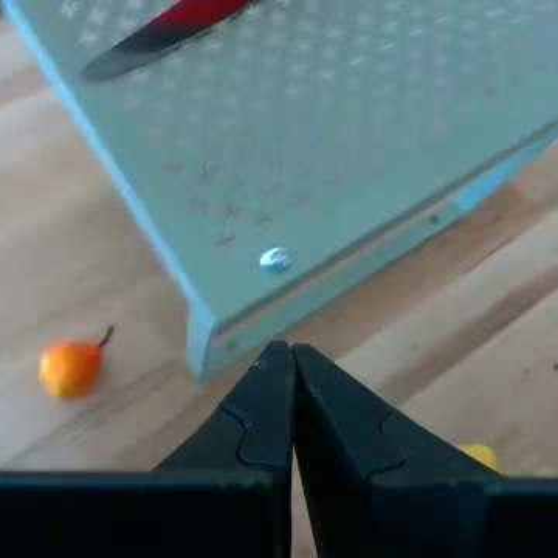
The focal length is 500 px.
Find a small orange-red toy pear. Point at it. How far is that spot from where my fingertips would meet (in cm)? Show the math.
Where the fingertips would meet: at (285, 370), depth ≈ 11.0 cm
Small orange-red toy pear: at (72, 358), depth ≈ 27.9 cm
Ahead = object depth − fingertip depth = 27.9 − 11.0 = 16.9 cm
Right of the fingertips ≈ -10.3 cm
Down from the fingertips ≈ 2.3 cm
Total distance = √(ahead² + right² + down²) = √(16.9² + (-10.3)² + 2.3²) = 19.9 cm
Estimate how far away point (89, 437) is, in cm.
28.7
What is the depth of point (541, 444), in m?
0.315
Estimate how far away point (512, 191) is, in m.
0.371
